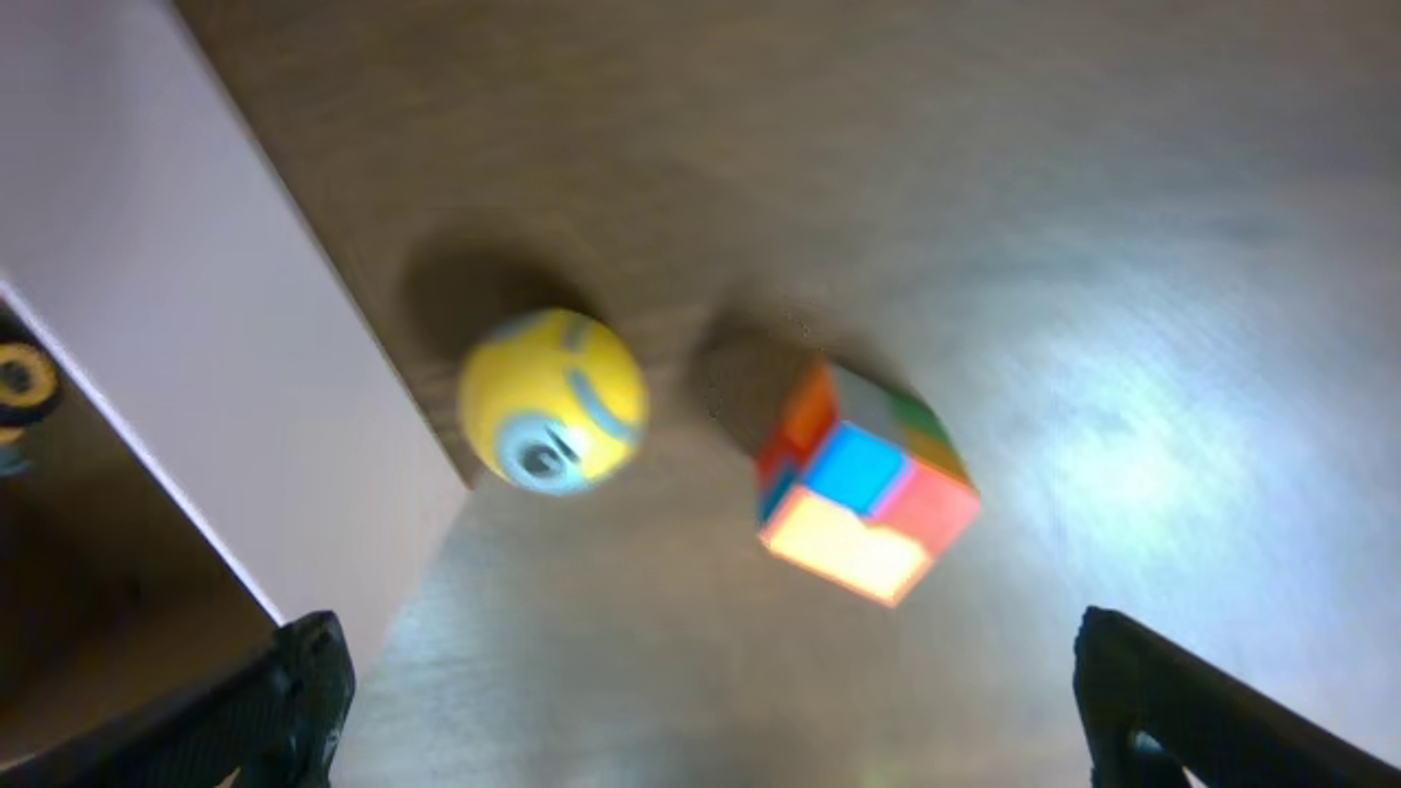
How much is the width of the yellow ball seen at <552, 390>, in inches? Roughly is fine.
It measures about 2 in.
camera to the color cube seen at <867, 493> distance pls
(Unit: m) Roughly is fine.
Depth: 0.22 m.
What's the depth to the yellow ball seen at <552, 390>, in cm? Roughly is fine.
The camera is 20 cm from the yellow ball seen at <552, 390>.
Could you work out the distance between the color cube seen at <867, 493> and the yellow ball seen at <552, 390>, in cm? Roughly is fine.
About 10 cm apart.
